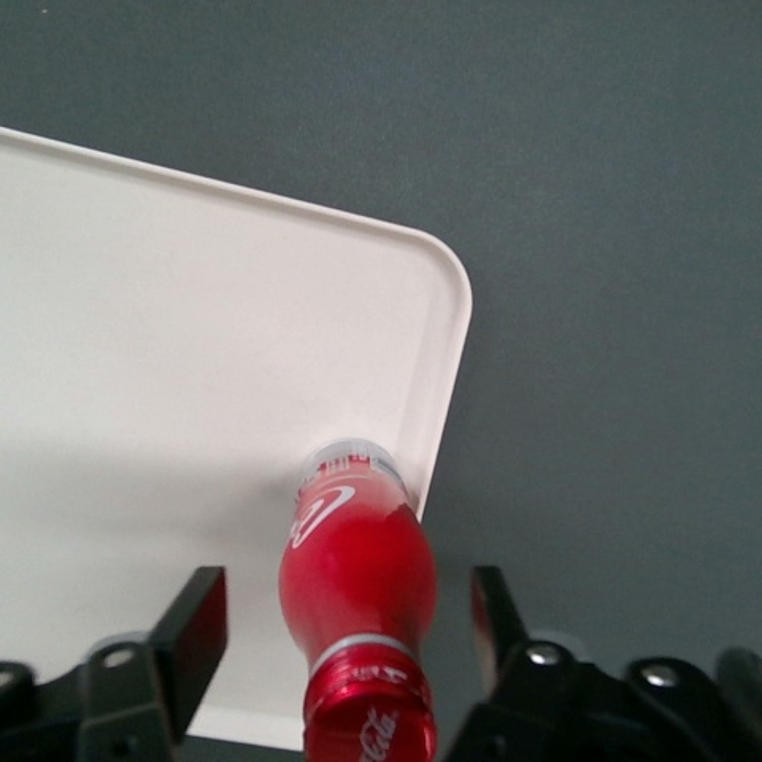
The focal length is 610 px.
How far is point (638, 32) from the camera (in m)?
0.290
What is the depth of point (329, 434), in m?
0.293
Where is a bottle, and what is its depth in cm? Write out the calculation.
Pixel: (359, 564)
Opposite edges: (281, 600), (434, 600)
Apparent size = 434 − 281 = 153 px
Real size ≈ 4.4 cm
Depth = focal length × real size / apparent size = 610 × 4.4 / 153 = 17.5 cm
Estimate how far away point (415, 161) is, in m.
0.284
